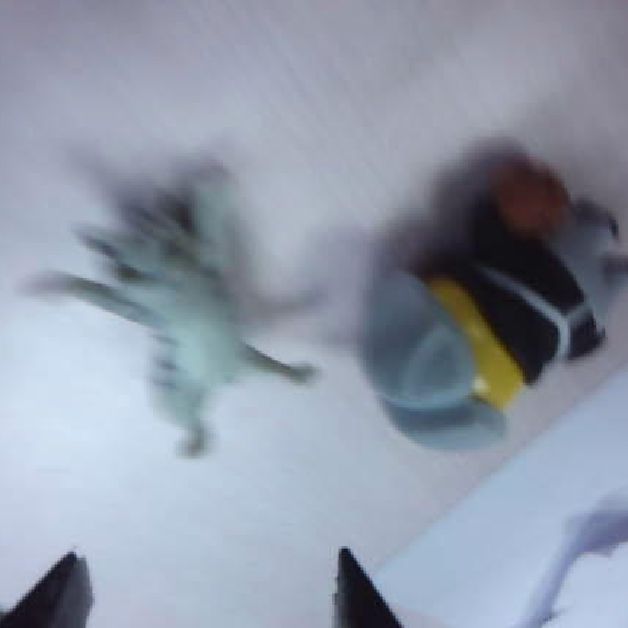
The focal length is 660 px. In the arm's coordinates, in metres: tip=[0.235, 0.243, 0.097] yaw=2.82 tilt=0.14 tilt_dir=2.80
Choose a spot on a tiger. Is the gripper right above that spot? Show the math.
Tiger: pixel (175, 295)
Spot straight below the gripper: (207, 357)
Offset right in the image: about -0.005 m
Offset up in the image: about 0.015 m
Image right, in the arm's axes = (cos(yaw), sin(yaw)) = (cos(2.82), sin(2.82)) = (-0.949, 0.316)
Image up, in the arm's axes = (-sin(yaw), cos(yaw)) = (-0.316, -0.949)
Move = offset right * image right + offset up * image up = -0.005 * (-0.949, 0.316) + 0.015 * (-0.316, -0.949) = (0.000, -0.016) m
Target = tip + move = (0.235, 0.243) + (0.000, -0.016) = (0.235, 0.227) m
Distance to move = sqrt(0.000^2 + (-0.016)^2) = 0.016 m
Lined up (within 0.02 m)? 0.016 < 0.02, so yes
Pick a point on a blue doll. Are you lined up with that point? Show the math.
Blue doll: pixel (488, 324)
Spot straight below the gripper: (207, 357)
Offset right in the image: about 0.056 m
Offset up in the image: about 0.009 m
Image right, in the arm's axes = (cos(yaw), sin(yaw)) = (cos(2.82), sin(2.82)) = (-0.949, 0.316)
Image up, in the arm's axes = (-sin(yaw), cos(yaw)) = (-0.316, -0.949)
Move = offset right * image right + offset up * image up = 0.056 * (-0.949, 0.316) + 0.009 * (-0.316, -0.949) = (-0.056, 0.009) m
Target = tip + move = (0.235, 0.243) + (-0.056, 0.009) = (0.179, 0.252) m
Distance to move = sqrt((-0.056)^2 + 0.009^2) = 0.057 m
Lined up (within 0.02 m)? 0.057 >= 0.02, so no
